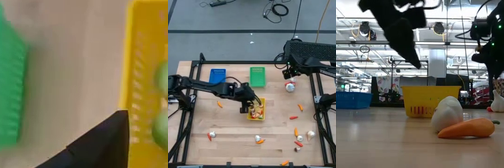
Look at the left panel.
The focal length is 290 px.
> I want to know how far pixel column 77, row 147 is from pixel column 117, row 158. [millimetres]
~14 millimetres
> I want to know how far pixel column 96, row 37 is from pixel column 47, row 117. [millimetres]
~78 millimetres
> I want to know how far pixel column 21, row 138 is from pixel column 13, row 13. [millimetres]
~115 millimetres
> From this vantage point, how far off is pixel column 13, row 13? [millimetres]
About 292 millimetres.
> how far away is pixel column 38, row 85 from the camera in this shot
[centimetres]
It's roughly 26.5 centimetres from the lens.
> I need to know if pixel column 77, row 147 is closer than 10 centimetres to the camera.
yes
